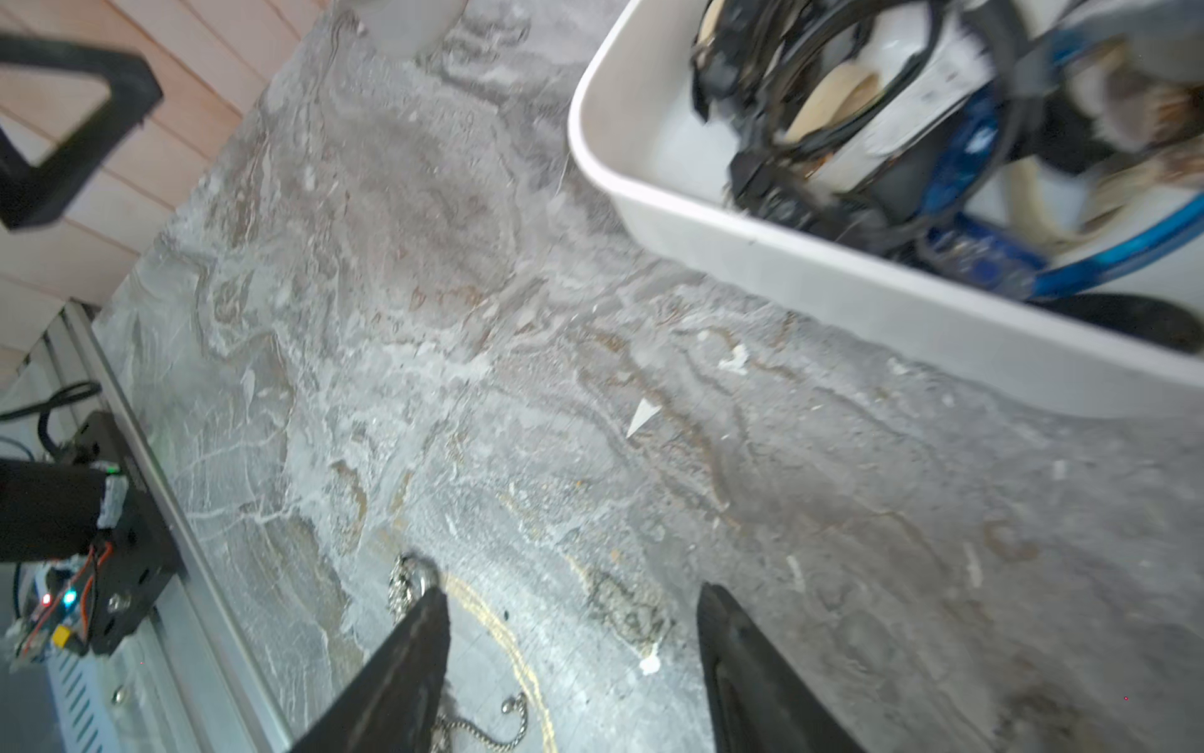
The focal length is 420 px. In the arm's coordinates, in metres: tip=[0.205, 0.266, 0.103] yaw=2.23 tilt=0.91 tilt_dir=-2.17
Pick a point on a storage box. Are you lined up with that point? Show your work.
Storage box: at (848, 293)
Going straight down, the gripper lands at: (660, 586)
Offset right in the image: about 0.076 m
Offset up in the image: about 0.085 m
Image right, in the arm's axes = (cos(yaw), sin(yaw)) = (cos(2.23), sin(2.23)) = (-0.612, 0.790)
Image up, in the arm's axes = (-sin(yaw), cos(yaw)) = (-0.790, -0.612)
Move = offset right * image right + offset up * image up = 0.076 * (-0.612, 0.790) + 0.085 * (-0.790, -0.612) = (-0.114, 0.008) m
Target = tip + move = (0.205, 0.266) + (-0.114, 0.008) = (0.091, 0.274) m
Distance to move = sqrt((-0.114)^2 + 0.008^2) = 0.114 m
Lined up (within 0.02 m)? 0.114 >= 0.02, so no
